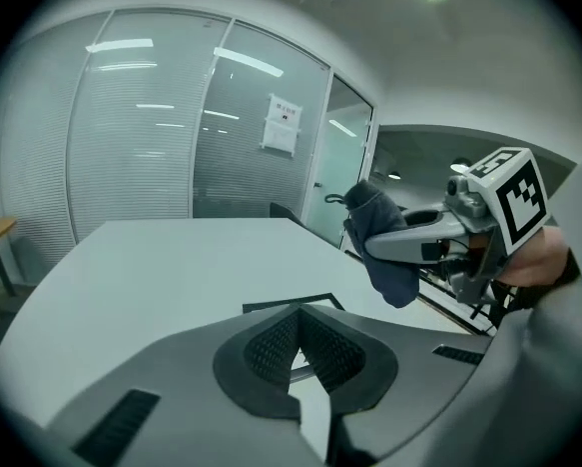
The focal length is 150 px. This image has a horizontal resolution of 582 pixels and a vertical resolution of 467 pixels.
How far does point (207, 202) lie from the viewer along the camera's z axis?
115.6 cm

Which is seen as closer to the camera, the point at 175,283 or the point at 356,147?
the point at 175,283

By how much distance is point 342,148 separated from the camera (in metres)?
2.18

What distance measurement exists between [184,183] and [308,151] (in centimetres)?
121.1

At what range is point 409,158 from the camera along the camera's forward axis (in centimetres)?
384.4

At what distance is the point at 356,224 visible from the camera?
151mm

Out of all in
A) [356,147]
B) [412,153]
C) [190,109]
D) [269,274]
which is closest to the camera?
[269,274]

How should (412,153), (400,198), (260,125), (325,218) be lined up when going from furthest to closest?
1. (400,198)
2. (412,153)
3. (325,218)
4. (260,125)

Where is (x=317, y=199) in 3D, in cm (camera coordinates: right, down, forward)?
(51.0, -64.9, 279.8)

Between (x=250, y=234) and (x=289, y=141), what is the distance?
1123 millimetres

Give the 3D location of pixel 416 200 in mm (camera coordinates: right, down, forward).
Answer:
(4184, -1109, 4064)

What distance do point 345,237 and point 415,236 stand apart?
2429mm

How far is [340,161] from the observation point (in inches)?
89.49

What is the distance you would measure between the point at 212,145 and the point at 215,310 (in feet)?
3.98

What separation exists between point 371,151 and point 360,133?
32.8cm

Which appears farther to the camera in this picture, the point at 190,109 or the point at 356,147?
the point at 356,147

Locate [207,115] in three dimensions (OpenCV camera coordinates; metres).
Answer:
(-0.641, -0.886, 0.890)

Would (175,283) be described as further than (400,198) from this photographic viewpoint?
No

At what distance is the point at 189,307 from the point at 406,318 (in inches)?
18.70

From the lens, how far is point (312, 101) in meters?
1.25

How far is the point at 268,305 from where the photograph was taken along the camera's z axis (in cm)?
27.8

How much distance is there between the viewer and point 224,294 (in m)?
0.29

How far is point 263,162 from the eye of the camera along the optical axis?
1.27m
